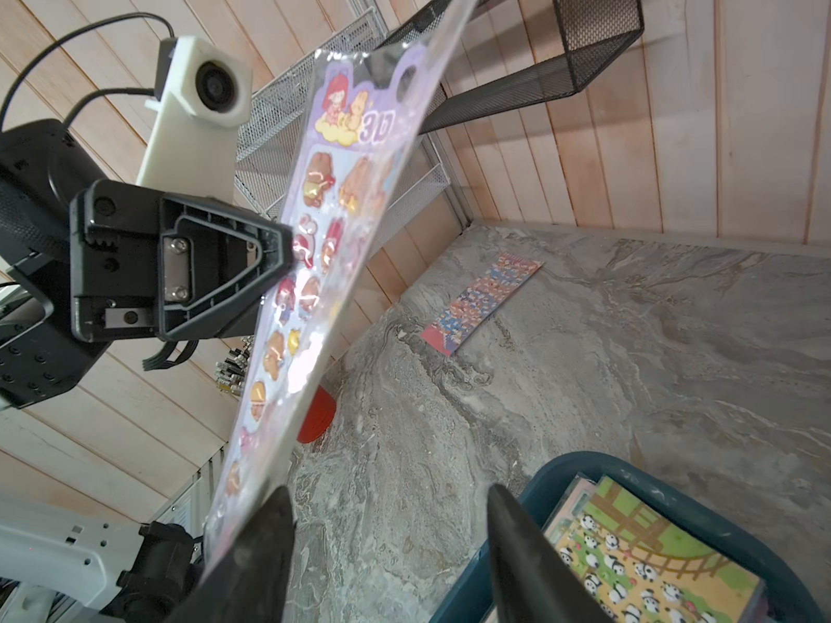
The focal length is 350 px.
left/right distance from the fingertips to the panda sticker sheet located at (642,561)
right by 17.6 centimeters
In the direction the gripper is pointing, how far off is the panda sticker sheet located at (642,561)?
about 8.4 centimeters
